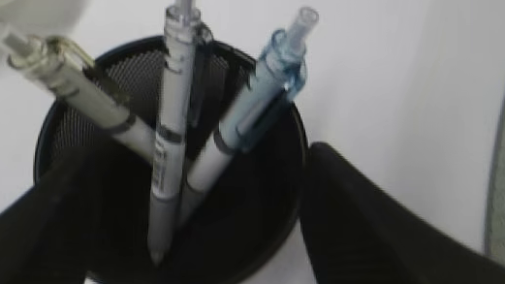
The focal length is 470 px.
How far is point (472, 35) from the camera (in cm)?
25.8
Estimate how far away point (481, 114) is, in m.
0.24
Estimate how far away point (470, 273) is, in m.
0.07
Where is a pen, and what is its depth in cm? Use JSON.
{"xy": [277, 78], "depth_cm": 13.4}
